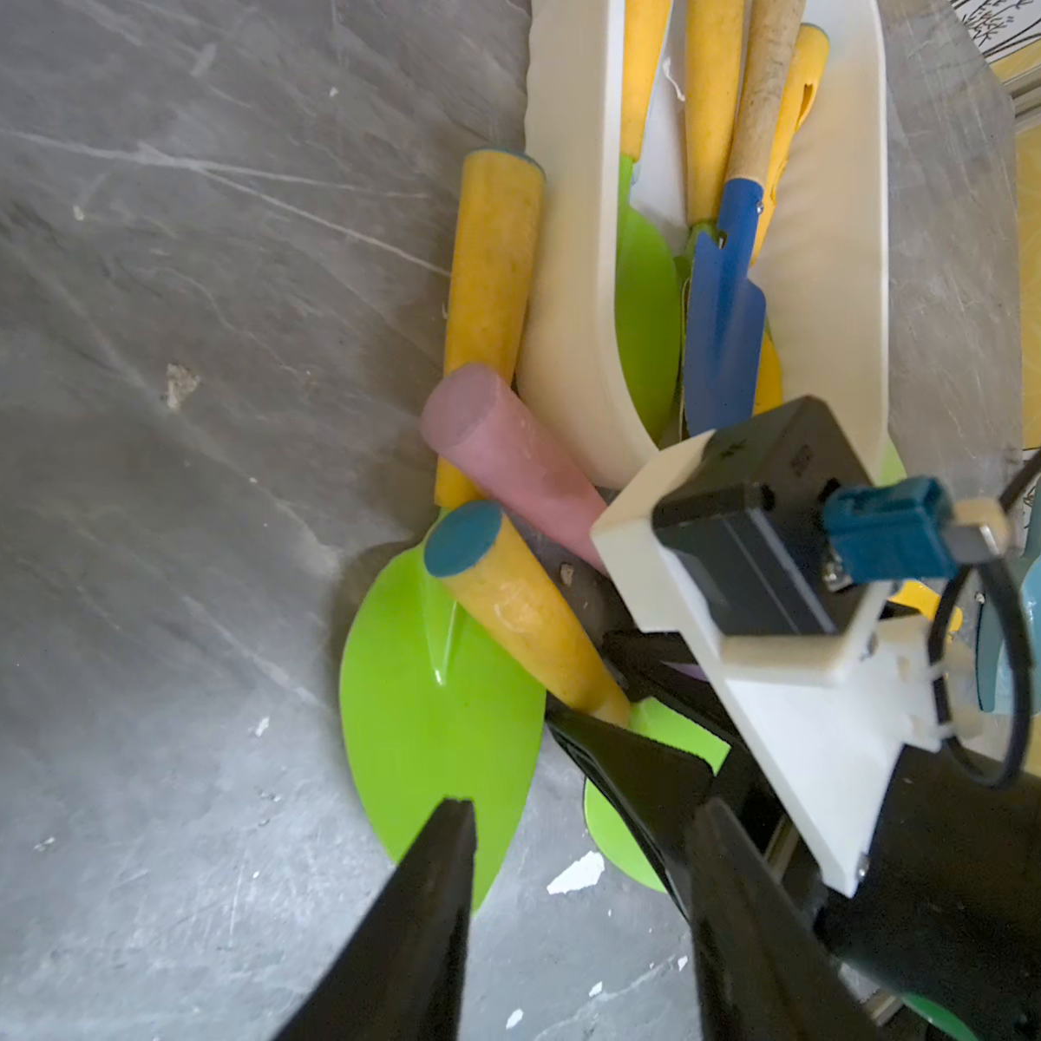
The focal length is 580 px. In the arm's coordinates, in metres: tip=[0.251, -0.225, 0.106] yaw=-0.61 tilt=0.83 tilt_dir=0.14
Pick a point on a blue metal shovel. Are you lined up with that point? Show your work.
Blue metal shovel: pixel (726, 301)
Spot straight below the gripper: (360, 705)
Error right in the image: about 0.146 m
Error up in the image: about 0.142 m
Image right, in the arm's axes = (cos(yaw), sin(yaw)) = (cos(-0.61), sin(-0.61)) = (0.820, -0.573)
Image up, in the arm's axes = (-sin(yaw), cos(yaw)) = (0.573, 0.820)
Move = error right * image right + error up * image up = 0.146 * (0.820, -0.573) + 0.142 * (0.573, 0.820) = (0.201, 0.033) m
Target = tip + move = (0.251, -0.225) + (0.201, 0.033) = (0.452, -0.192) m
Distance to move = sqrt(0.201^2 + 0.033^2) = 0.204 m
Lined up (within 0.02 m)? 0.204 >= 0.02, so no
